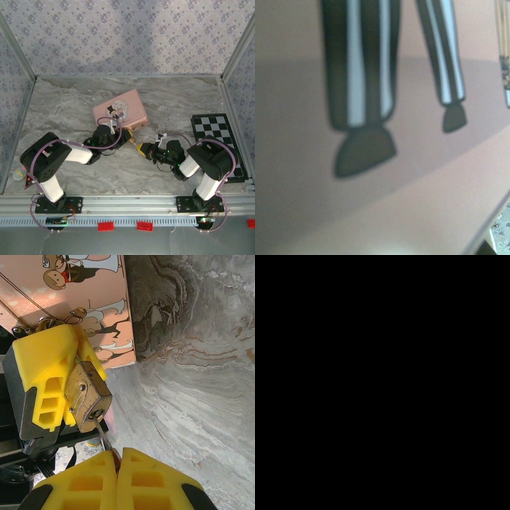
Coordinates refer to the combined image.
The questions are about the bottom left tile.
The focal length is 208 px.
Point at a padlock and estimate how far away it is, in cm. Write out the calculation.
Location: (88, 396)
Opposite edges: (72, 371), (100, 420)
Size in pixels = sqrt((100 - 72)^2 + (420 - 371)^2) = 56 px
True size: about 3.2 cm
Depth = focal length * true size / size in pixels = 208 * 3.2 / 56 = 11.9 cm
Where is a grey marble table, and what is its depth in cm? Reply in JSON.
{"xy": [209, 388], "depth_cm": 12.6}
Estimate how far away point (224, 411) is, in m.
0.116
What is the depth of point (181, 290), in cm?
14.4
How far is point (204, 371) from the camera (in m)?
0.130
